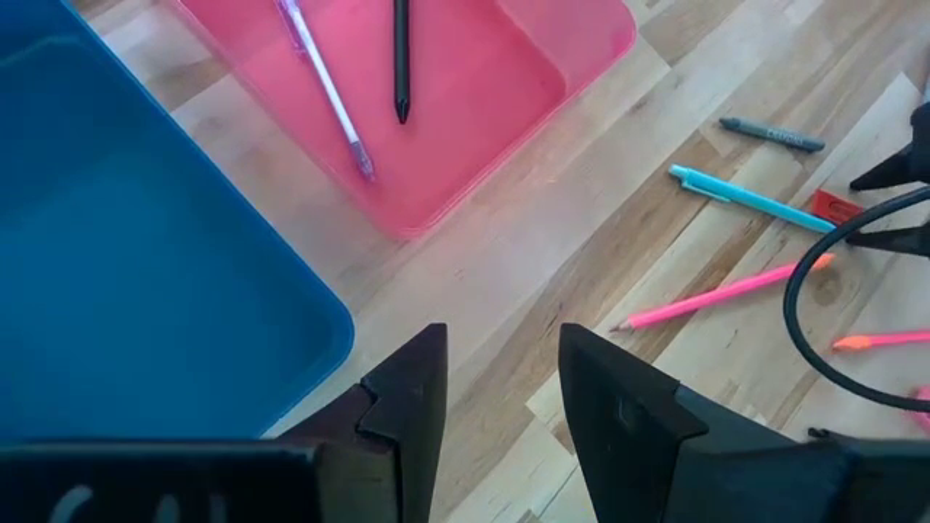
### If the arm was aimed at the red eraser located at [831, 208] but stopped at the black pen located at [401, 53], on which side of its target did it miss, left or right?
left

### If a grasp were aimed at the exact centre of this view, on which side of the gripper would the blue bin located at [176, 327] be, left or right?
left

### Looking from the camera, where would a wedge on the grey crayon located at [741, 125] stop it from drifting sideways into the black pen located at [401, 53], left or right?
left

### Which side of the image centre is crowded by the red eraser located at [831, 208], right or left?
right

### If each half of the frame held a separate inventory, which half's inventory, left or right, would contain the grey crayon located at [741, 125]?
right

